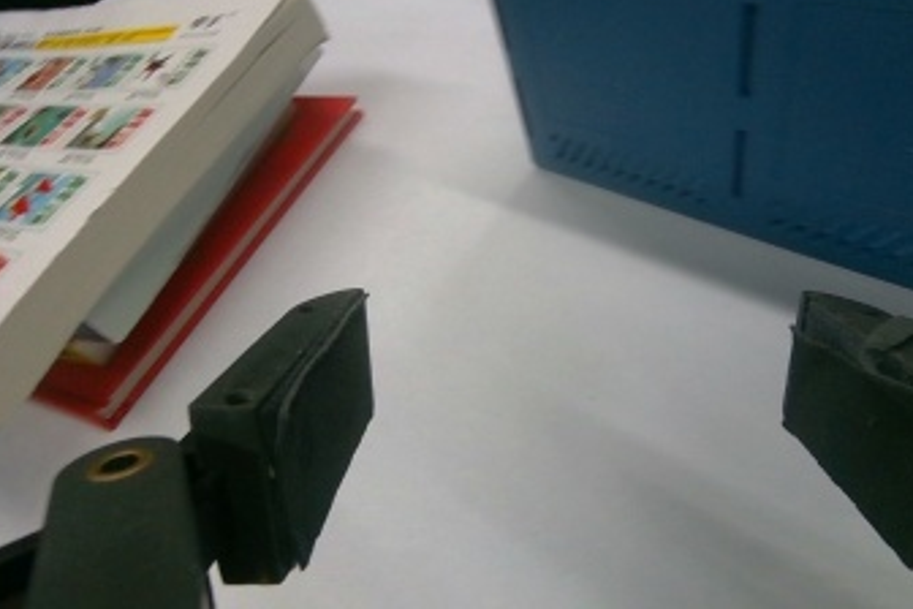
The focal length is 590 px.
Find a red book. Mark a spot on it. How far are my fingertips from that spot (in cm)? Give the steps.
Where the fingertips would meet: pixel (570, 318), depth: about 11.2 cm
Red book: pixel (93, 390), depth: about 20.0 cm
Forward = object depth - fingertip depth = 20.0 - 11.2 = 8.8 cm
Right of the fingertips: about -15.6 cm
Down from the fingertips: about 3.0 cm
Total distance = sqrt(forward^2 + right^2 + down^2) = sqrt(8.8^2 + (-15.6)^2 + 3.0^2) = 18.2 cm
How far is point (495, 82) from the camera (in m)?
0.286
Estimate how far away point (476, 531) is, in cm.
15.3
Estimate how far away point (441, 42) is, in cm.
32.4
